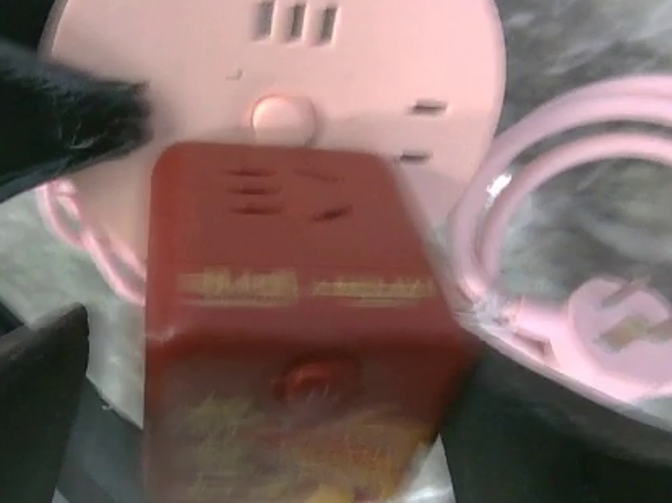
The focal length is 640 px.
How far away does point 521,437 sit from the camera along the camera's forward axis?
81 mm

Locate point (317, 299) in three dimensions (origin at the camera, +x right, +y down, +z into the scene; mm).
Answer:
(-3, 8, 102)

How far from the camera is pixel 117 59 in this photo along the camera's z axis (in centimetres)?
12.2

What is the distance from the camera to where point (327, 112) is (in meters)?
0.14

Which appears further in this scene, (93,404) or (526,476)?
(93,404)

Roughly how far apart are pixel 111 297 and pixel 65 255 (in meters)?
0.04

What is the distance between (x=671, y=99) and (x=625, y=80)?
0.047ft

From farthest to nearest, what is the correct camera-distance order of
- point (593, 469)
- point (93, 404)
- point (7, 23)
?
point (93, 404), point (7, 23), point (593, 469)

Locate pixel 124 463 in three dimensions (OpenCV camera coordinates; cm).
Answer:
(-14.1, 14.1, 41.3)

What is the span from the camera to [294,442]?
0.11 metres

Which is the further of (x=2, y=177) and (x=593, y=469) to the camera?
(x=2, y=177)

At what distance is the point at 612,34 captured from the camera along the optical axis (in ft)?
0.68

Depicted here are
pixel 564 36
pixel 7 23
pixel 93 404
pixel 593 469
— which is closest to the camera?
pixel 593 469

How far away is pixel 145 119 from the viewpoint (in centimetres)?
13.0

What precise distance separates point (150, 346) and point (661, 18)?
0.19 m

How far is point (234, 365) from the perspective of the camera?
98 millimetres

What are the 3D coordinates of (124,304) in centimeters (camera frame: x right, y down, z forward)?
(-12.8, 3.2, 37.6)

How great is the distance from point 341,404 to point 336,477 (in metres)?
0.02

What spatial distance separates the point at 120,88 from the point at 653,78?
0.16m

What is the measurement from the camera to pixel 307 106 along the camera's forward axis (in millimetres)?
136

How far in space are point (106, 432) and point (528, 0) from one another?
0.36 metres

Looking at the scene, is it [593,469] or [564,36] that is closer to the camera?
[593,469]

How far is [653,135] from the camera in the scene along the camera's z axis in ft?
0.69
